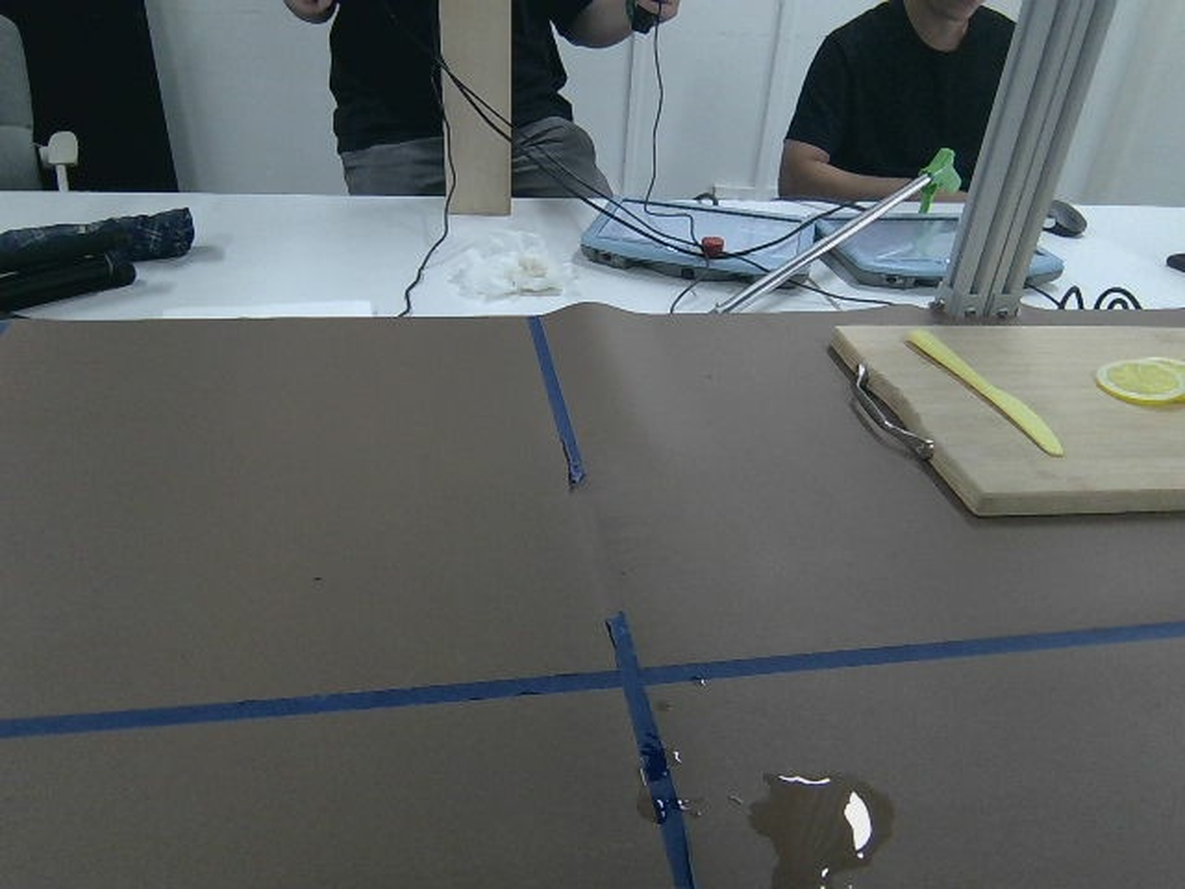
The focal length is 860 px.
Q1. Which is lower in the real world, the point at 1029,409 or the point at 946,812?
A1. Of the point at 1029,409 and the point at 946,812, the point at 946,812 is lower.

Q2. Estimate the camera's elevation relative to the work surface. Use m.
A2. The camera is 0.295 meters above the work surface.

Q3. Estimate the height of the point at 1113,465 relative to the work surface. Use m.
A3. The point at 1113,465 is 0.017 meters above the work surface.

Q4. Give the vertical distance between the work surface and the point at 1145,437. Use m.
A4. The point at 1145,437 is 0.016 meters above the work surface.

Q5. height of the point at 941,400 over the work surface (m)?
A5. The point at 941,400 is 0.017 meters above the work surface.

